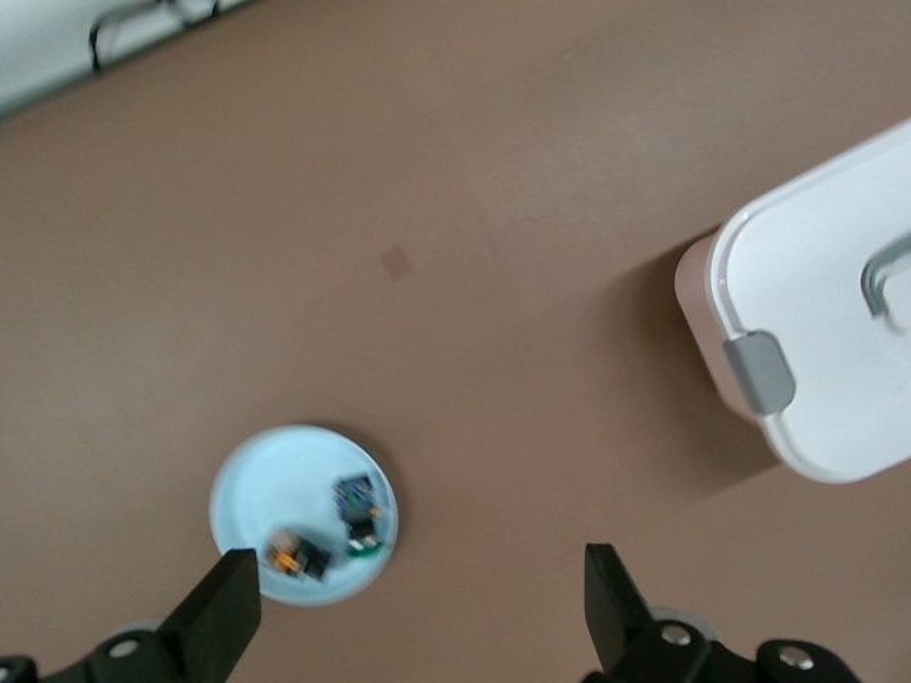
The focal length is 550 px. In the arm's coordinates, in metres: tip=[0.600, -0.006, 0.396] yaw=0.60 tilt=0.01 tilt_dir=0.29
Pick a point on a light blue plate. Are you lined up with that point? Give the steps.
Light blue plate: pixel (274, 484)
Spot straight below the gripper: (445, 372)
Offset right in the picture ~ -0.179 m
Offset up in the picture ~ -0.111 m
Picture right, in the arm's axes = (cos(yaw), sin(yaw)) = (cos(0.60), sin(0.60)) = (0.825, 0.565)
Picture up, in the arm's axes = (-sin(yaw), cos(yaw)) = (-0.565, 0.825)
Move = offset right * picture right + offset up * picture up = -0.179 * (0.825, 0.565) + (-0.111) * (-0.565, 0.825) = (-0.085, -0.193) m
Target = tip + move = (0.600, -0.006) + (-0.085, -0.193) = (0.515, -0.199) m
Length of the move = sqrt((-0.085)**2 + (-0.193)**2) = 0.211 m
Lined up (within 0.02 m)? 0.211 >= 0.02, so no
